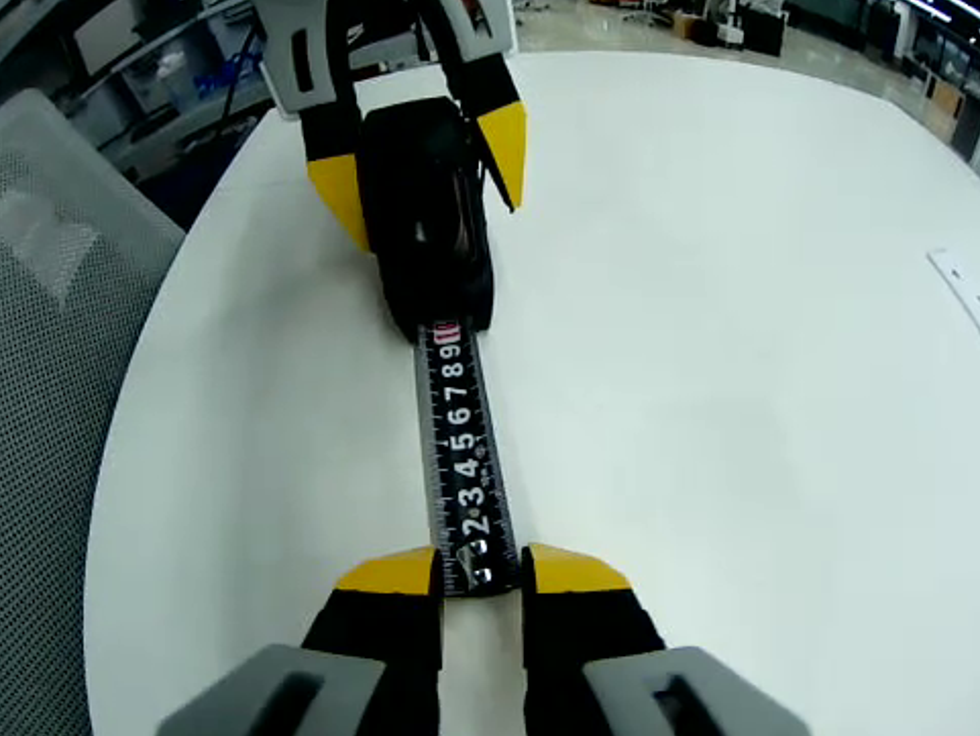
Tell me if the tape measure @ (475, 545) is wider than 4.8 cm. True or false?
false

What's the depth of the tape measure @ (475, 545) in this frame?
121 mm

